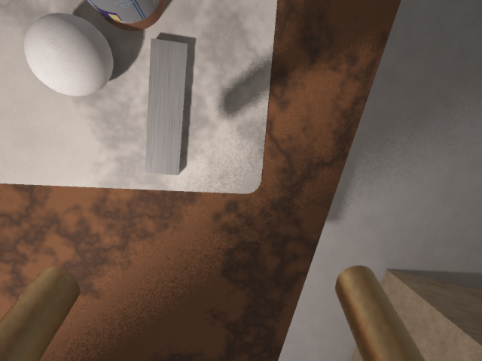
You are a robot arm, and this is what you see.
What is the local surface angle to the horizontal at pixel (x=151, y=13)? 89°.
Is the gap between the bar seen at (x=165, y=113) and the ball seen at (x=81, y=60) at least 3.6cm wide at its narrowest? No.
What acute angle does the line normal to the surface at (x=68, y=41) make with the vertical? 23°.
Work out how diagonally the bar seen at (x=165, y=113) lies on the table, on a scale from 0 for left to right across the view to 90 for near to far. 84°.
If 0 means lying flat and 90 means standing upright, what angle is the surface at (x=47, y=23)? 34°.
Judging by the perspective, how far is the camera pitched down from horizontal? 77°.
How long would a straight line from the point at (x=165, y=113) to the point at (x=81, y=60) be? 5.4cm.
